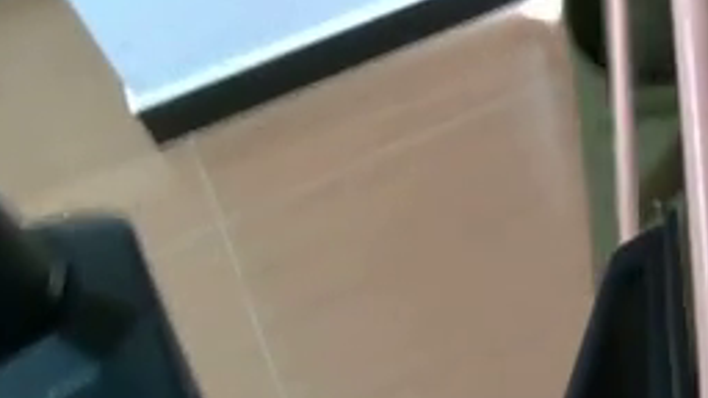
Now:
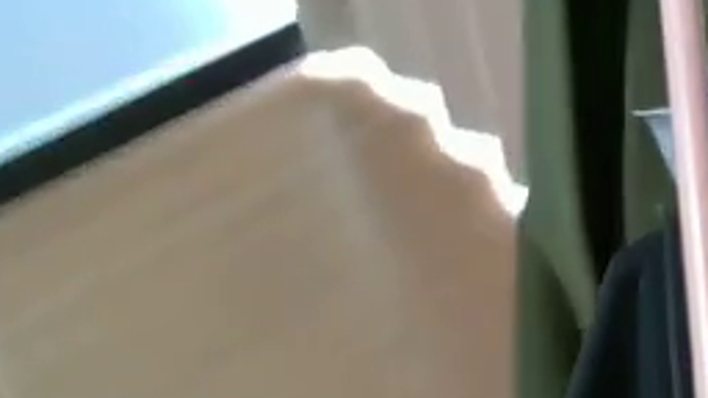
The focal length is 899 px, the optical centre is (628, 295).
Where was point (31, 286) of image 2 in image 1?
[267, 181]
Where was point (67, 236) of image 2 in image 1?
[301, 141]
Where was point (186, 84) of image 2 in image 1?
[419, 14]
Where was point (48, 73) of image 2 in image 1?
out of view
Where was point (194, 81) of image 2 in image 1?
[427, 12]
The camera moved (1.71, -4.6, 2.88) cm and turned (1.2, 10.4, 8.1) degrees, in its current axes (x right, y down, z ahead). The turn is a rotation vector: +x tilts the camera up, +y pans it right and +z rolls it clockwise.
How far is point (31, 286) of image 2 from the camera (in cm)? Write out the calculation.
Same point in image 1: (267, 181)
Lens distortion: small
With the camera's turn undone = (267, 181) rotated by (-1.2, -10.4, -8.1) degrees = (49, 259)
Parallax in y = 259 - 286 = -27 px
Pixels from centre = 259 - 295 = -36 px
Depth = (focal length * move down - pixels from centre * move ahead) / parallax = (899 * (-4.6) - (-36) * 2.88) / (-27) = (-4135.4 - (-103.68)) / (-27) = -4031.72 / (-27) = 149.3 cm
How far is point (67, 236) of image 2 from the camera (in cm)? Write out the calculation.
Same point in image 1: (301, 141)
Lens distortion: small
With the camera's turn undone = (301, 141) rotated by (-1.2, -10.4, -8.1) degrees = (83, 211)
Parallax in y = 211 - 236 = -25 px
Pixels from centre = 211 - 295 = -84 px
Depth = (focal length * move down - pixels from centre * move ahead) / parallax = (899 * (-4.6) - (-84) * 2.88) / (-25) = (-4135.4 - (-241.92)) / (-25) = -3893.48 / (-25) = 155.7 cm
